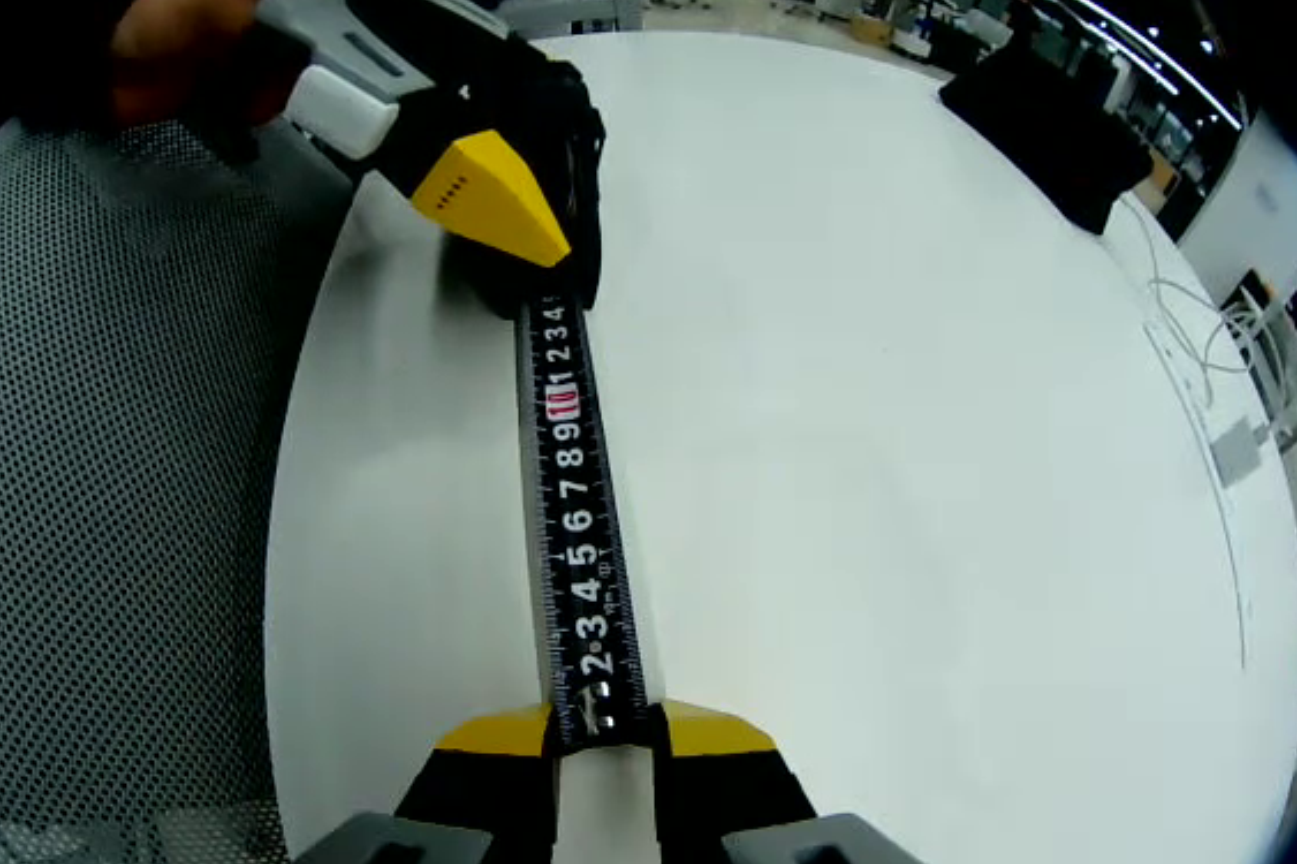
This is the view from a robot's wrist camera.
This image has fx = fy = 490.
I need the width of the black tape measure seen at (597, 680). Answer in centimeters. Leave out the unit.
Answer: 2.4
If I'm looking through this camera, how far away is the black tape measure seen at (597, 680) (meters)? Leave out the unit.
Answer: 0.118
